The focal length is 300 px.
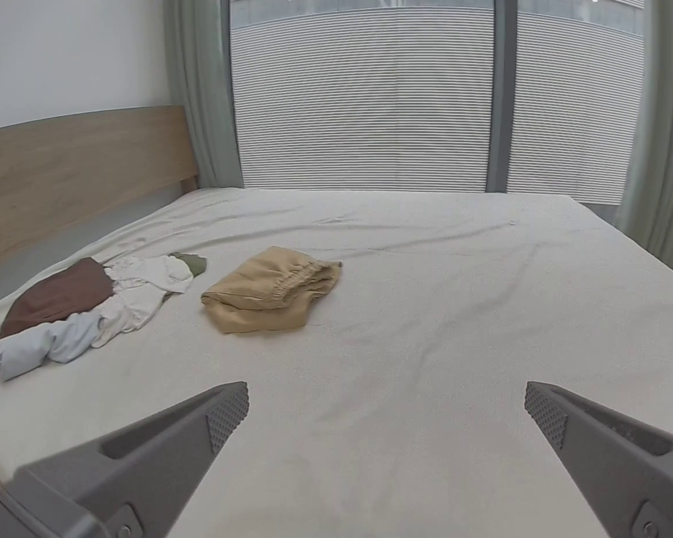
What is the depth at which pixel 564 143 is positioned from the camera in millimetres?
1051

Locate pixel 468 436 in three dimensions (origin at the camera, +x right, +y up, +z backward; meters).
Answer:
(0.153, -0.209, -0.322)

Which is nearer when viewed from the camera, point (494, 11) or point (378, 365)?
point (378, 365)

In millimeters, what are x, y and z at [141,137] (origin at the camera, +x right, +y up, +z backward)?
(-914, 569, -1192)

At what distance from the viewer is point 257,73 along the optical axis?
136.4 centimetres

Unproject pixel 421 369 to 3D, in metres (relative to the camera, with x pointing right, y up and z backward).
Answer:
(0.123, -0.152, -0.428)

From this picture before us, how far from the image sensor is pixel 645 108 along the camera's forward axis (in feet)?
2.503

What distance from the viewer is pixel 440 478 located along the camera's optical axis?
28.5 cm

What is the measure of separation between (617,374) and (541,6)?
4.748ft

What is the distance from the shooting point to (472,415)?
0.346 m

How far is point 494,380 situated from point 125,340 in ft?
2.200

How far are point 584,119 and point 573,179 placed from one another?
0.952 feet

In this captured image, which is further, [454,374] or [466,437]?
[454,374]

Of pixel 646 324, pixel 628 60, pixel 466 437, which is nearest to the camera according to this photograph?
pixel 466 437

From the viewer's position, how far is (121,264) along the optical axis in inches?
29.12

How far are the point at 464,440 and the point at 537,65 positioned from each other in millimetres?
1438

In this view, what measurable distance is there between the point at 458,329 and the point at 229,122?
1.482 m

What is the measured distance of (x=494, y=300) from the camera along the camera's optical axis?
551 millimetres

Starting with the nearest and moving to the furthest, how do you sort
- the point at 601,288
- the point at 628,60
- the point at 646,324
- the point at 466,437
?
1. the point at 466,437
2. the point at 646,324
3. the point at 601,288
4. the point at 628,60

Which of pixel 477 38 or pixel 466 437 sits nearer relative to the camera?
pixel 466 437

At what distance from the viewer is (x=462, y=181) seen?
1369mm

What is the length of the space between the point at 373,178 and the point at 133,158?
1140 mm

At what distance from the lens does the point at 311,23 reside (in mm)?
1191
